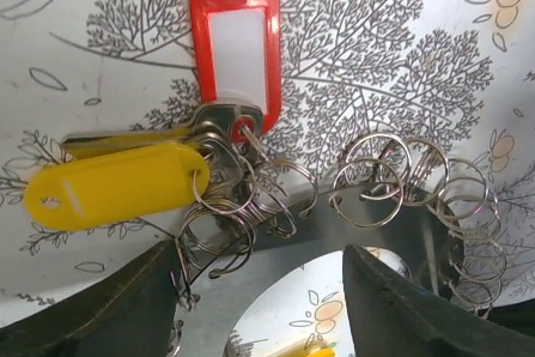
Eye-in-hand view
1. If motion from the red-tagged key at (237,42)'s position to the yellow-tagged key at (116,187)'s position continued one more equal step, would it end up to the left or right of the yellow-tagged key at (116,187)?
(A) right
(B) left
(B) left
2. If you slide a sheet of paper up over the printed photo from its bottom edge, which of the yellow-tagged key at (116,187) or the red-tagged key at (237,42) gets hidden first?
(A) the yellow-tagged key
(B) the red-tagged key
(A) the yellow-tagged key
3. To check whether a tray fits between them, you run a ruler from the red-tagged key at (237,42) toward the yellow-tagged key at (116,187). Which way in the picture does it point, left or right?
(A) left
(B) right
(A) left
